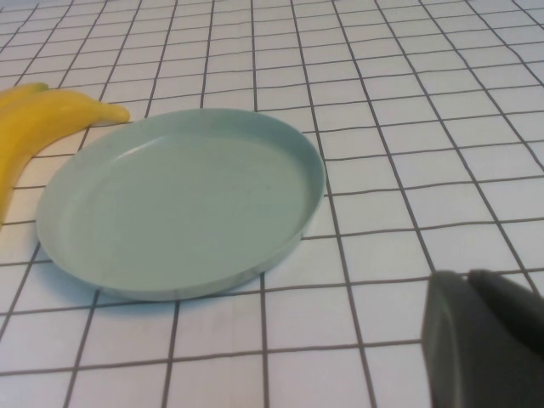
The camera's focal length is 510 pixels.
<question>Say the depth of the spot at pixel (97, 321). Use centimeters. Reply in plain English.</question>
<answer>The spot at pixel (97, 321) sits 29.3 centimeters from the camera.</answer>
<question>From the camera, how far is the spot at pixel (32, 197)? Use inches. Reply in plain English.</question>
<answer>Along the camera's viewing axis, the spot at pixel (32, 197) is 15.0 inches out.</answer>
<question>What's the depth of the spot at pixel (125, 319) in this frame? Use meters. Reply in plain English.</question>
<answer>The spot at pixel (125, 319) sits 0.292 meters from the camera.</answer>
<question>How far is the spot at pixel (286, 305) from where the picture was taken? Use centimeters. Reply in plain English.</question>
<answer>The range from the camera to the spot at pixel (286, 305) is 28.8 centimeters.</answer>
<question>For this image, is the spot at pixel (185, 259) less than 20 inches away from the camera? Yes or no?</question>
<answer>yes</answer>
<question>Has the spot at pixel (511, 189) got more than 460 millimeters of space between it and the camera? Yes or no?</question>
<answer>no</answer>
